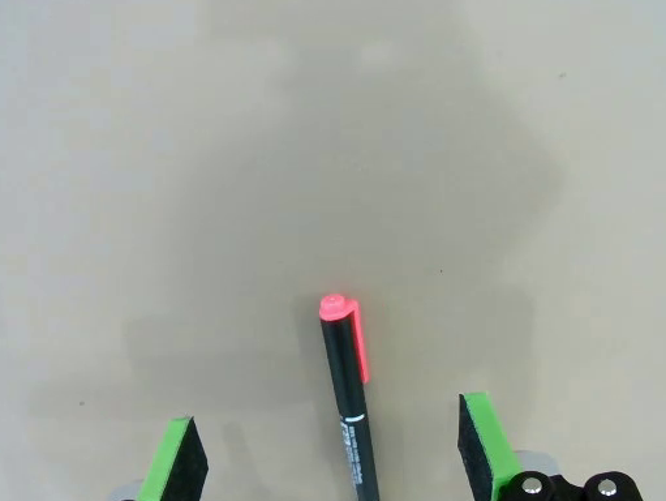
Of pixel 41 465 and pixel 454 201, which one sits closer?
pixel 454 201

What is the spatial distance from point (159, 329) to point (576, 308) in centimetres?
16.0

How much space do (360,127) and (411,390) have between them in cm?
10.0

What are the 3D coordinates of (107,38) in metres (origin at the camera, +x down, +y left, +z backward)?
(-0.074, 0.076, -0.138)

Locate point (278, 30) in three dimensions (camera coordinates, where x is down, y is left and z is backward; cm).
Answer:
(-6.9, 1.7, -13.7)

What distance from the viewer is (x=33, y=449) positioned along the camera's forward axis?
0.201 m

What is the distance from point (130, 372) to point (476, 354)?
0.139 metres

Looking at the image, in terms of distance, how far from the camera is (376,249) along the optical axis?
159 millimetres

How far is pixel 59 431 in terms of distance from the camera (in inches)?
7.67

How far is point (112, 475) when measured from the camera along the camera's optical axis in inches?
7.95

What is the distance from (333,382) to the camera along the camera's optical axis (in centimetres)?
16.6

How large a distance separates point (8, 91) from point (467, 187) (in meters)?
0.172

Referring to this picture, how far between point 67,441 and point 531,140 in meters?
0.243

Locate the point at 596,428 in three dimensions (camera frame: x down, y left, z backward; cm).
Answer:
(7.9, -12.1, -18.2)

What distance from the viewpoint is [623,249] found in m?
0.155

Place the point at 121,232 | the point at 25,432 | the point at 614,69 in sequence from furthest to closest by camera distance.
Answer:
the point at 25,432
the point at 121,232
the point at 614,69

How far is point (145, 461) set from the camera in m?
0.197

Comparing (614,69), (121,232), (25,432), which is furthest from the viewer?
(25,432)

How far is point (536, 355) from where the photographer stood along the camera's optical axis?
170mm

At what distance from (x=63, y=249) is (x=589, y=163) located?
0.643 feet

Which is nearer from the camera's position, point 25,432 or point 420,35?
point 420,35

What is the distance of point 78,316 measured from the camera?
172mm

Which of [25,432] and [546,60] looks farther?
[25,432]
